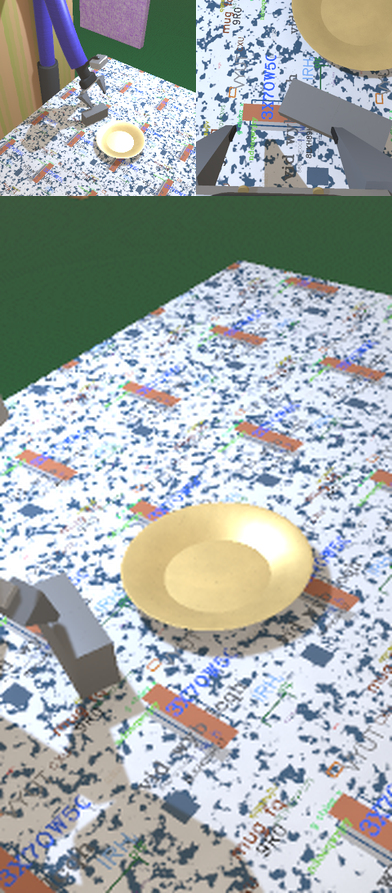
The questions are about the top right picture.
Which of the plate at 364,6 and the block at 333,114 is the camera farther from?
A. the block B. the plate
B
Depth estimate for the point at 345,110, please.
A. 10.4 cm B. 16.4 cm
B
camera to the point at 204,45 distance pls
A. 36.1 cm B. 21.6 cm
B
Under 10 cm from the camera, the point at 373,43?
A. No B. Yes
A
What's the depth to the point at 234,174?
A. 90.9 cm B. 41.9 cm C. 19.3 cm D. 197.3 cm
C
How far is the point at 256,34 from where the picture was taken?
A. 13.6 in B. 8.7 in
B
